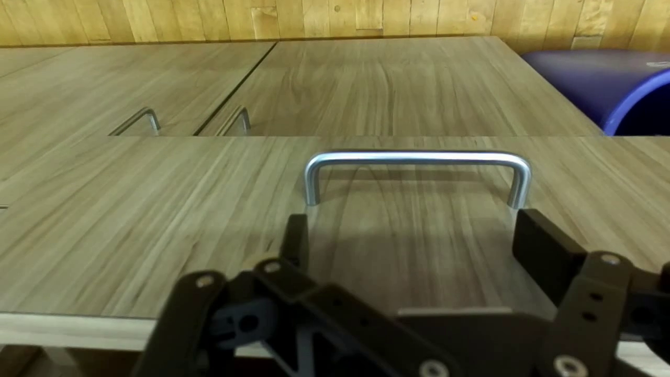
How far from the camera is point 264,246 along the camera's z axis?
192 millimetres

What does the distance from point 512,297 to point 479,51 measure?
596mm

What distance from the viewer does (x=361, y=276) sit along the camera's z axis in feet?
0.562

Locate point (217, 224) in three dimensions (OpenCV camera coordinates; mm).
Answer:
(-66, 22, 209)

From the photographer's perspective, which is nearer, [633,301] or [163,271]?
[633,301]

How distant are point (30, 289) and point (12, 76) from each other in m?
0.678

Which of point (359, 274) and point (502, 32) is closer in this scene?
point (359, 274)

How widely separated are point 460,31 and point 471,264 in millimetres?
770

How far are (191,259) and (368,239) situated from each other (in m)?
0.087

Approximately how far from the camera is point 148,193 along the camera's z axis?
23.8 cm

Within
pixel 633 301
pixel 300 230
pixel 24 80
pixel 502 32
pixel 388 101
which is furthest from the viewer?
pixel 502 32

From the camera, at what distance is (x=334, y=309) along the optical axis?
0.287ft

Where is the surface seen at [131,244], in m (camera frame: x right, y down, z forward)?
(-0.107, 0.031, 0.197)

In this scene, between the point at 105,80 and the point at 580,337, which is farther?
the point at 105,80

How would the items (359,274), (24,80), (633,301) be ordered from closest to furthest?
(633,301)
(359,274)
(24,80)

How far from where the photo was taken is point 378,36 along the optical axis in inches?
33.19

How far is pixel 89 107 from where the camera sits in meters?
0.514

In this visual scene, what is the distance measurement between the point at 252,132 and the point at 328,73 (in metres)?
0.216

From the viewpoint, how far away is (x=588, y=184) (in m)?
0.230

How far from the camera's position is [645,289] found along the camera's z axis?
10.6 centimetres

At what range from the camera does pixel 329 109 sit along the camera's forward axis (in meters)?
0.471

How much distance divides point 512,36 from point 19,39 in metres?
1.141

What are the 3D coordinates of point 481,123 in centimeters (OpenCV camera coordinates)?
(15.7, -6.7, 41.8)
